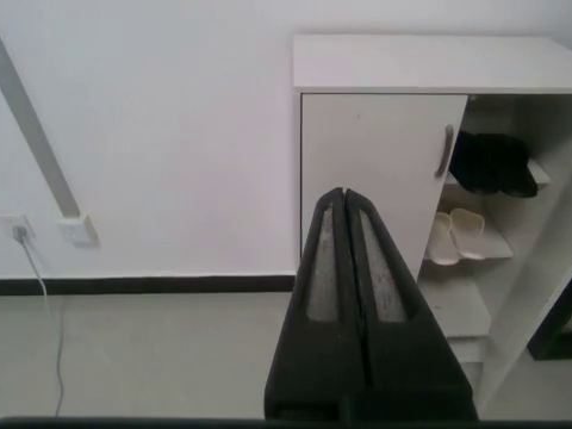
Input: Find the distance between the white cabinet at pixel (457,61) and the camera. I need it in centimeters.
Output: Somewhere near 66.7 cm.
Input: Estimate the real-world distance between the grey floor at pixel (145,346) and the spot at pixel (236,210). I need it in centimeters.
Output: My estimate is 50.2 cm.
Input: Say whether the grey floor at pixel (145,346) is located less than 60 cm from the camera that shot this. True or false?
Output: False.
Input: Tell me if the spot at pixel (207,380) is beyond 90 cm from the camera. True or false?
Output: True.
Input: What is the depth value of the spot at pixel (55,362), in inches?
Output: Its depth is about 46.2 in.
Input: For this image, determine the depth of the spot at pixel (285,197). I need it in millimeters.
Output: About 1068 mm from the camera.
